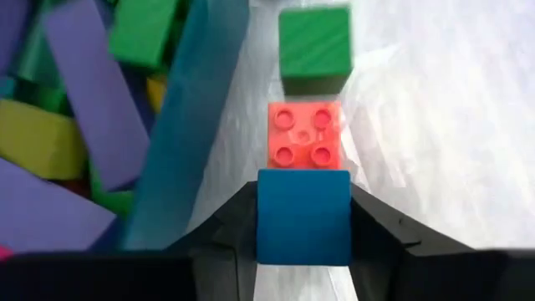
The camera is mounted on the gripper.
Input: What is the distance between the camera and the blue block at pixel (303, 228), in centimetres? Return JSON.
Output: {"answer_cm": 8.3}
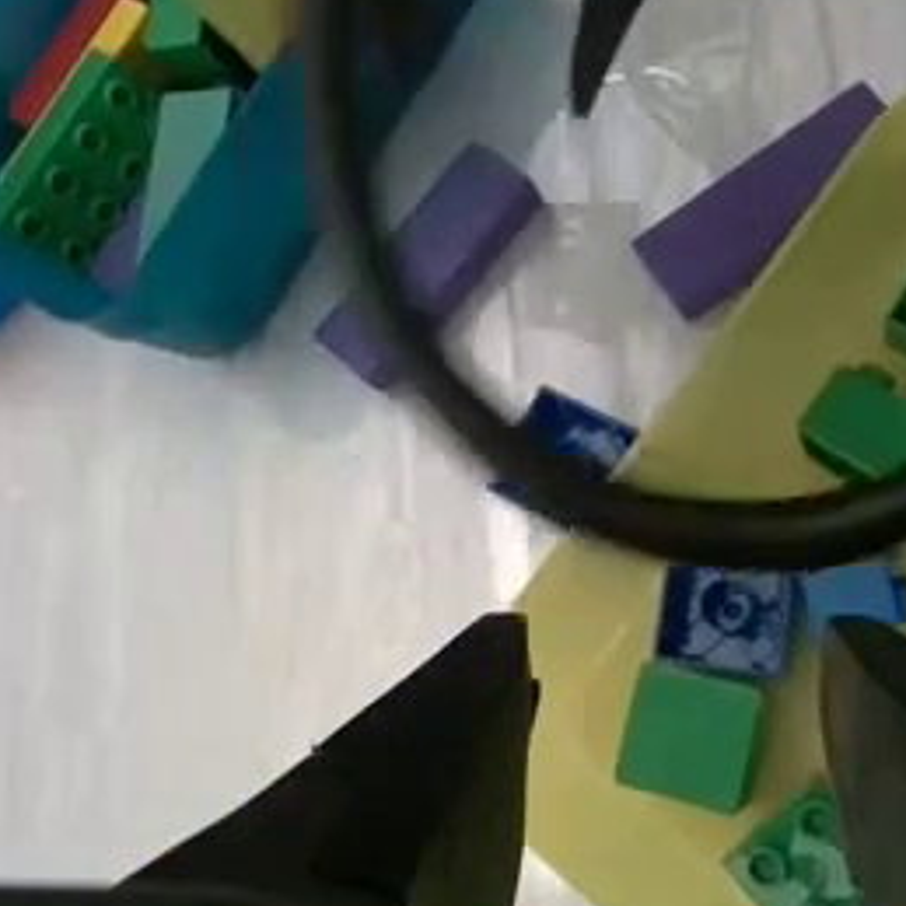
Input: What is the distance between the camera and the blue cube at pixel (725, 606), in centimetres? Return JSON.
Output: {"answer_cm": 27.8}
